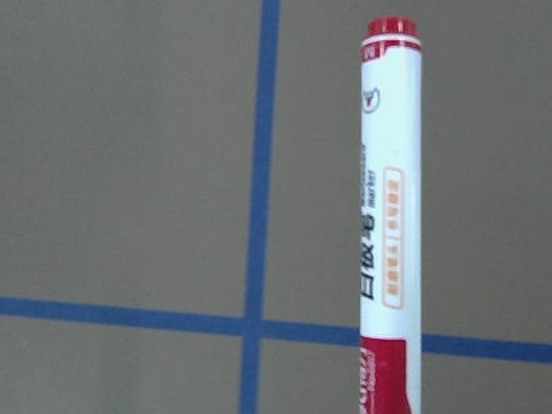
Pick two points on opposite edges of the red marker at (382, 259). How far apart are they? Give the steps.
Actual size ≈ 1.3 cm
Endpoints: (361, 259), (419, 259)
Size in the image = 419 − 361 = 58 px
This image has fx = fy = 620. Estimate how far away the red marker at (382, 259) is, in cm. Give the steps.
Distance from the camera = focal length × actual size / size in the image = 620 × 1.3 / 58 = 13.9 cm
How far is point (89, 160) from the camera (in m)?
0.340
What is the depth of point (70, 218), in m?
0.339
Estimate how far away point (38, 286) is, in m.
0.340
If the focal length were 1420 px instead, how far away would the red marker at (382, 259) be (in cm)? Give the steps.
Distance from the camera = focal length × actual size / size in the image = 1420 × 1.3 / 58 = 31.8 cm
